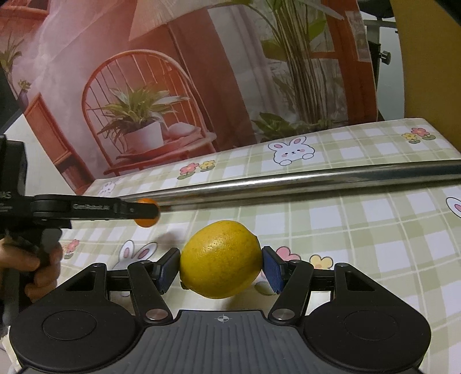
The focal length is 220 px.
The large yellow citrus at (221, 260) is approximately 5cm in width.
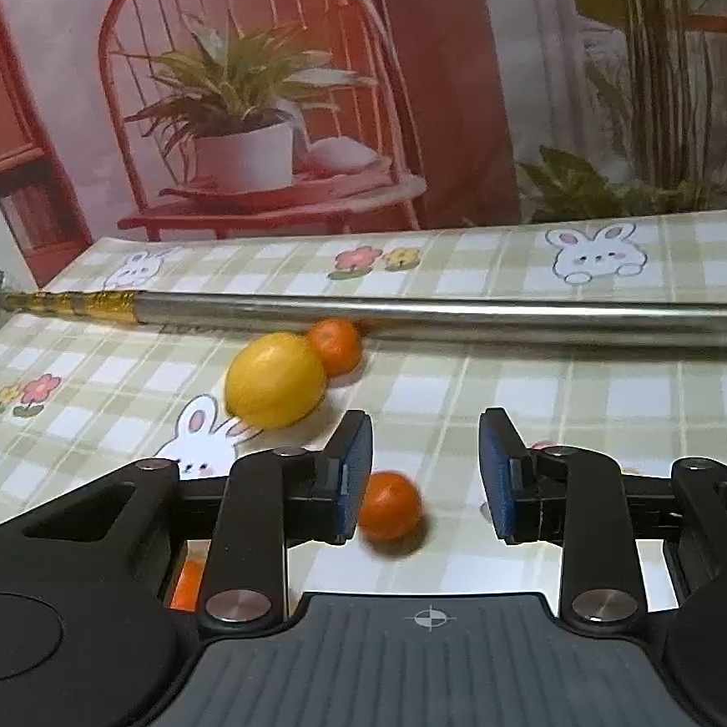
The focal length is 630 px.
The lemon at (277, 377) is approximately 6cm in width.
